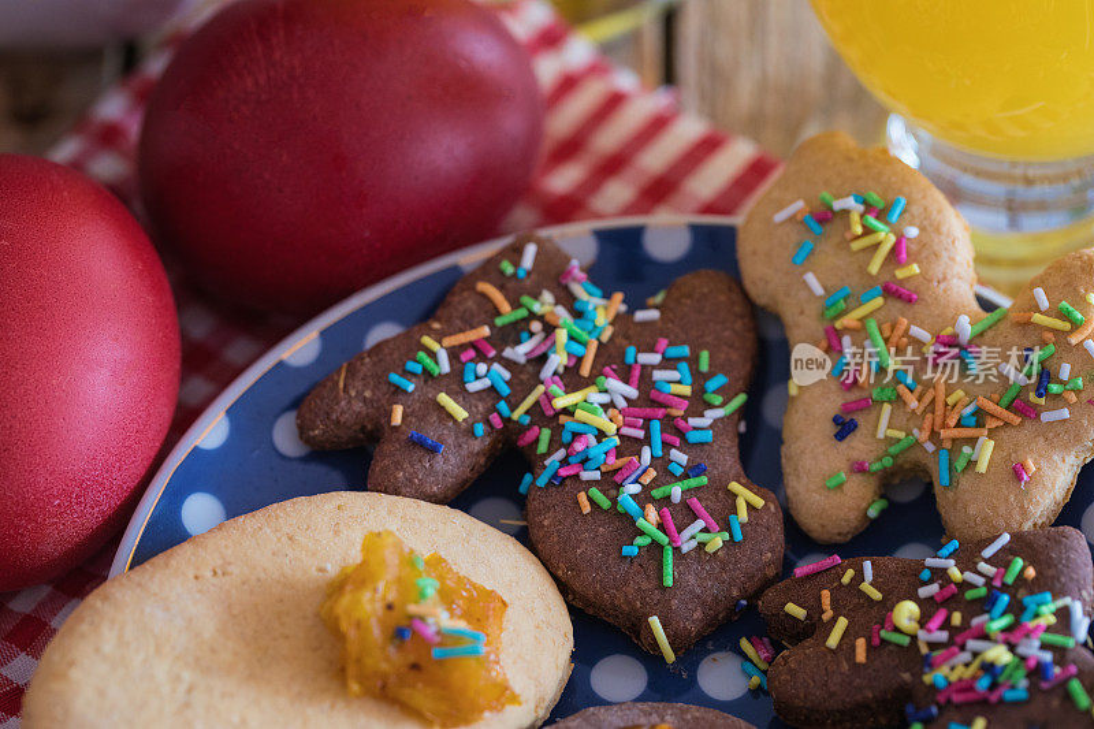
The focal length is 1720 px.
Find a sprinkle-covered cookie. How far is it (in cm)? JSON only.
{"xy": [581, 434], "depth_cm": 22.7}
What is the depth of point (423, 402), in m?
0.231
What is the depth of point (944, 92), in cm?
23.6
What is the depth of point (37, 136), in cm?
30.7
